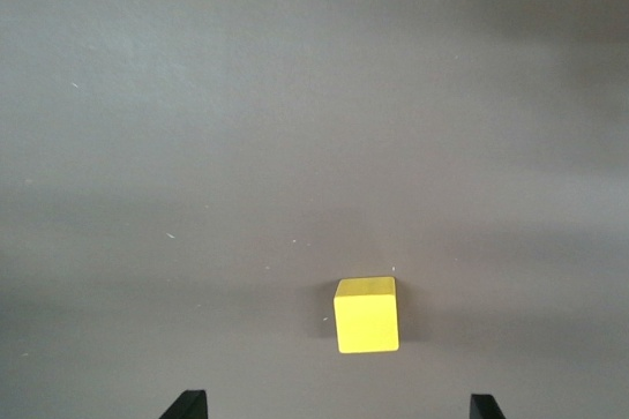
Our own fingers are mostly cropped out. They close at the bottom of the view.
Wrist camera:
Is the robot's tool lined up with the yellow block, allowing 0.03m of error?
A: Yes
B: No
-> A
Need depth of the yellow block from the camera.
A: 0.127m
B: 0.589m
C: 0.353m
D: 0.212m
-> C
